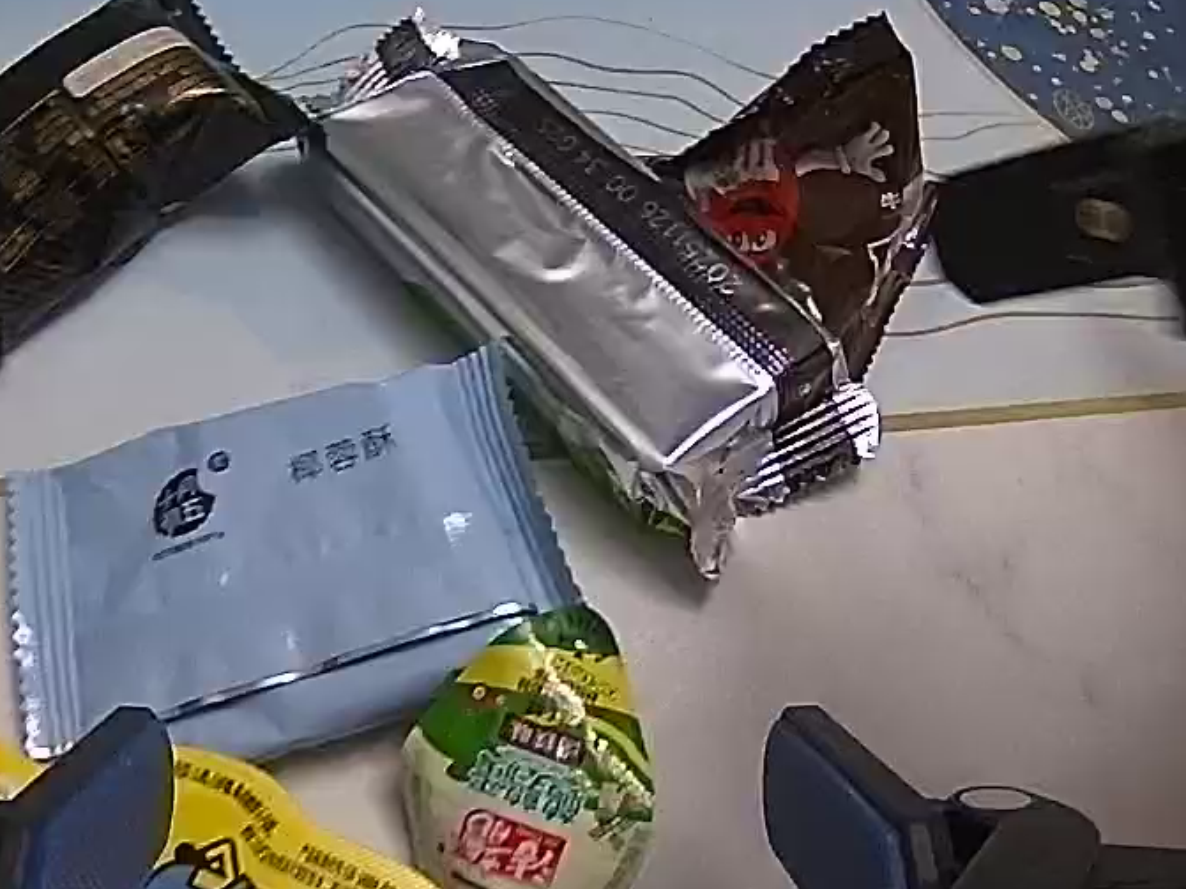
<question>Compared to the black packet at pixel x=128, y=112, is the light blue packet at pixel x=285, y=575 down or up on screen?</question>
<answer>Down</answer>
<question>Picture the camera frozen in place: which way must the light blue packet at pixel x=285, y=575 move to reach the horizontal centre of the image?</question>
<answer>Right</answer>
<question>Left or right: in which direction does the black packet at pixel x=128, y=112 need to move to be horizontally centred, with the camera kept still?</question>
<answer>Right</answer>
